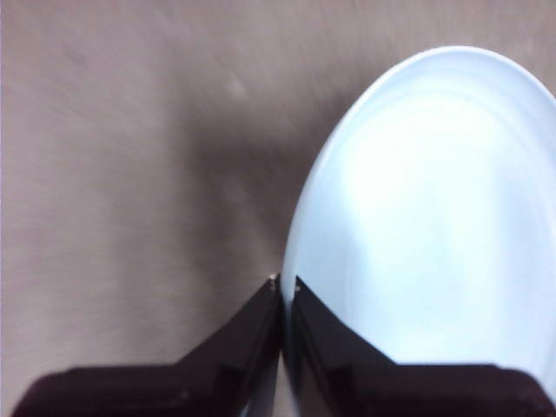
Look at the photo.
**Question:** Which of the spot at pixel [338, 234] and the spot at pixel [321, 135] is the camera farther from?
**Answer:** The spot at pixel [321, 135].

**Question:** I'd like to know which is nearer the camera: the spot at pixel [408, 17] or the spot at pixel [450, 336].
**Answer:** The spot at pixel [450, 336].

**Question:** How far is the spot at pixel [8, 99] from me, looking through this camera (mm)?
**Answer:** Around 325 mm.

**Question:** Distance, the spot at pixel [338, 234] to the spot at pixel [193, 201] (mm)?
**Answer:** Around 175 mm.

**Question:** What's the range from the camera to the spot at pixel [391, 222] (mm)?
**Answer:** Around 175 mm.

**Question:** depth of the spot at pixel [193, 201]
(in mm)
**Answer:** Around 306 mm.

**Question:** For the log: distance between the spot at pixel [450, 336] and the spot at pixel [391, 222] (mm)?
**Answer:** Around 66 mm.

